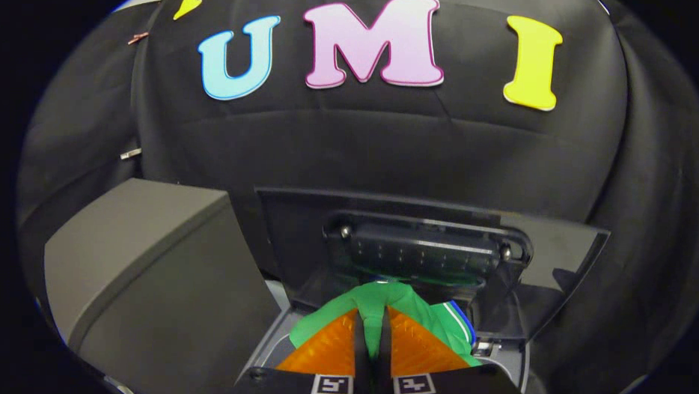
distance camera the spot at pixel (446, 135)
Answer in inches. around 21.7 in
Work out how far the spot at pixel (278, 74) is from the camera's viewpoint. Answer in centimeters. around 58.9 cm
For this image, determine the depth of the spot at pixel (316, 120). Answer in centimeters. around 63.2 cm
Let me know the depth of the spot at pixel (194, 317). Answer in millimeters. around 215 mm
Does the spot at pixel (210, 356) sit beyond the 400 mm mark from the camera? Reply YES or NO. NO
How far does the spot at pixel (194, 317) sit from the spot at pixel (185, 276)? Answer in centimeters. around 6.4 cm
